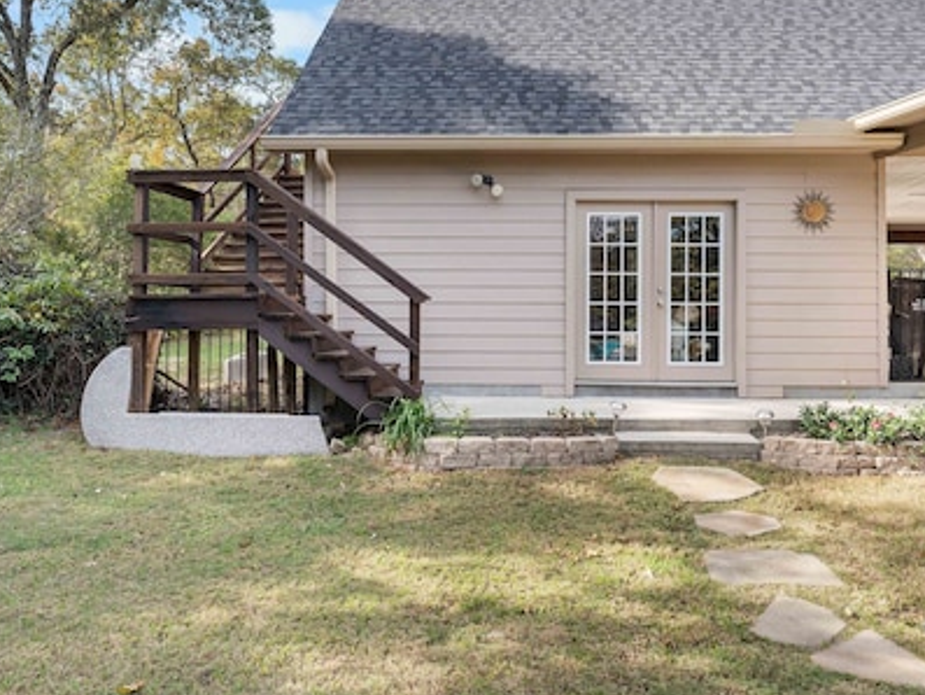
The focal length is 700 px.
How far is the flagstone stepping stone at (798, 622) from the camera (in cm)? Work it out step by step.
Edge pixels: (760, 613), (840, 633)
Real size ≈ 31.7 cm
Apparent size = sqrt((840 - 760)^2 + (633 - 613)^2) = 82 px
Distance from the camera = focal length * real size / apparent size = 700 * 31.7 / 82 = 270.6 cm
